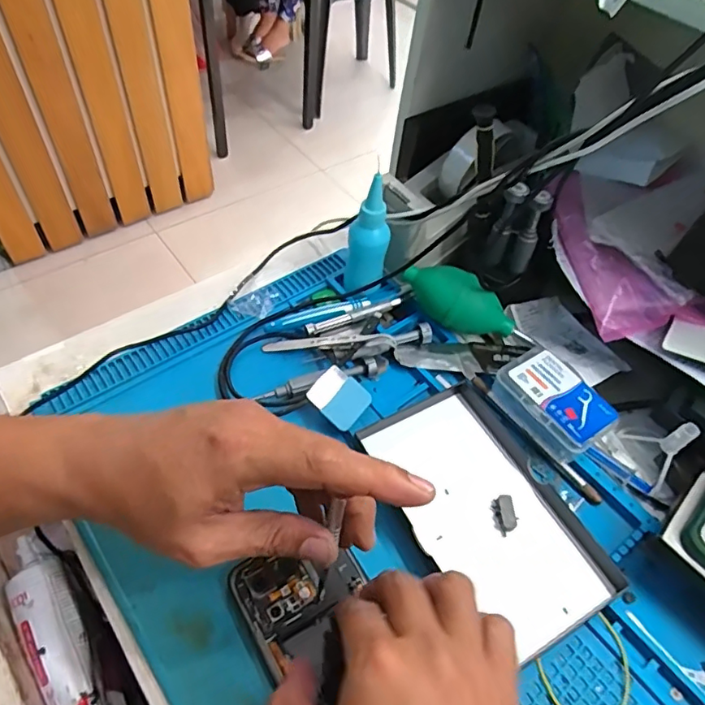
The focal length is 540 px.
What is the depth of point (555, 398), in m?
0.404
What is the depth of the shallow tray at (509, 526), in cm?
38.0
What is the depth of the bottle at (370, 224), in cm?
45.5
